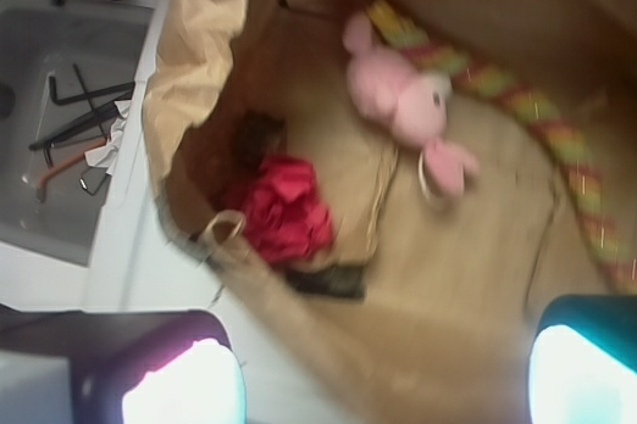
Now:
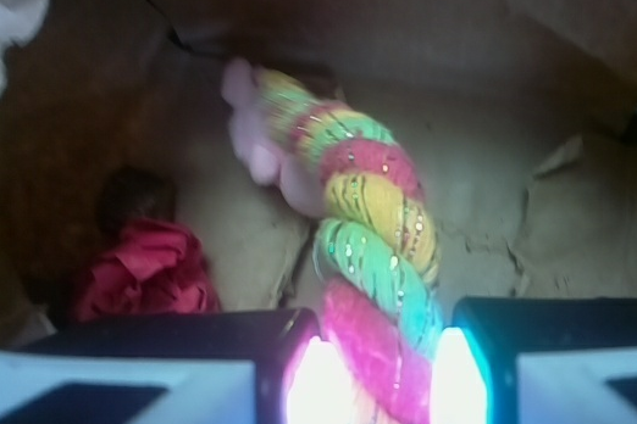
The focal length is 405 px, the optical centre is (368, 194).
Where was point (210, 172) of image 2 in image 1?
[312, 113]
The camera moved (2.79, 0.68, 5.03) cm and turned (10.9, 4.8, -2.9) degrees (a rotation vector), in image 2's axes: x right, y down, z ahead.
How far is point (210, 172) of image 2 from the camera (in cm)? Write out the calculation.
In image 1: (312, 113)
Lens distortion: small
Without the rotation = (312, 113) rotated by (-10.9, -4.8, 2.9) degrees = (281, 187)
Shift in x = 281 - 210 = 71 px
Pixels from centre = 281 - 368 = -87 px
Depth = (focal length × move right - pixels from centre × move ahead) / shift = (405 × 2.79 - (-87) × 5.03) / 71 = (1129.95 - (-437.61)) / 71 = 1567.56 / 71 = 22.1 cm
